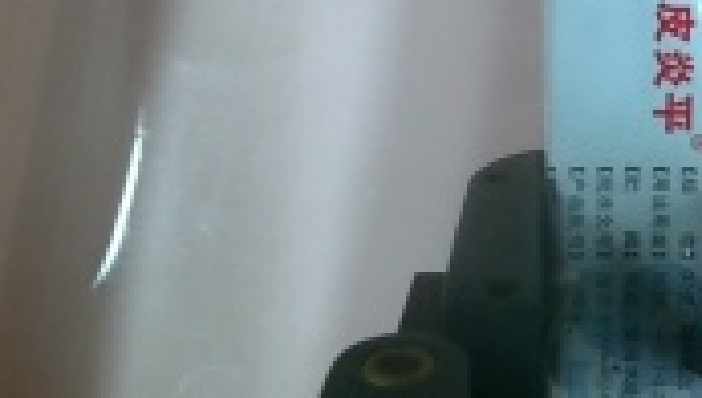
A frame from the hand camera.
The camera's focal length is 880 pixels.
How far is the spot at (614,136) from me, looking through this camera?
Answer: The camera is separated from the spot at (614,136) by 9.2 centimetres.
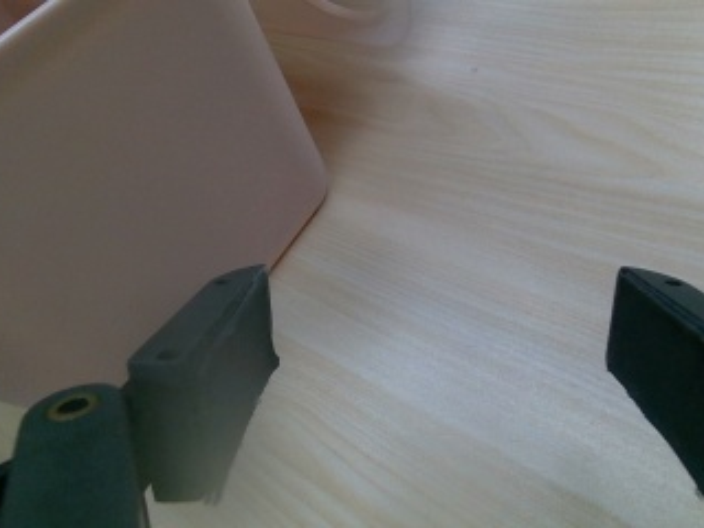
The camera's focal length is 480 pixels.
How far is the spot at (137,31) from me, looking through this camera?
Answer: The camera is separated from the spot at (137,31) by 14.4 centimetres.
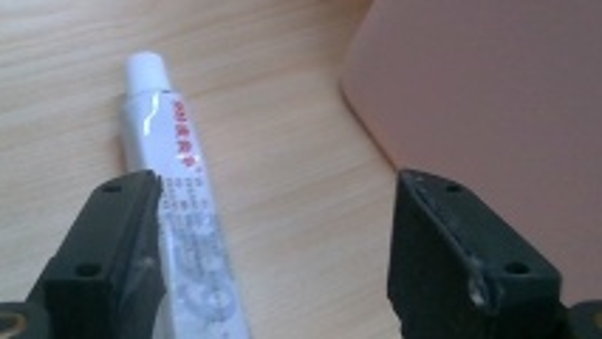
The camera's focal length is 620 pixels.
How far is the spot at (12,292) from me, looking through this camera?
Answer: The camera is separated from the spot at (12,292) by 15.5 centimetres.
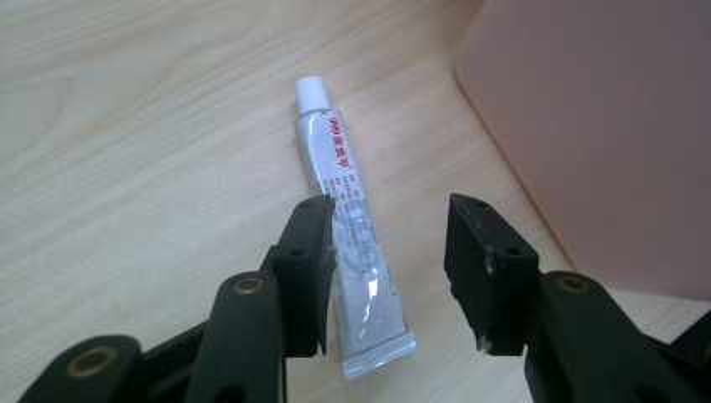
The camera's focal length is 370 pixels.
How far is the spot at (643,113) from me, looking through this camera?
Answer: The camera is separated from the spot at (643,113) by 11.1 centimetres.
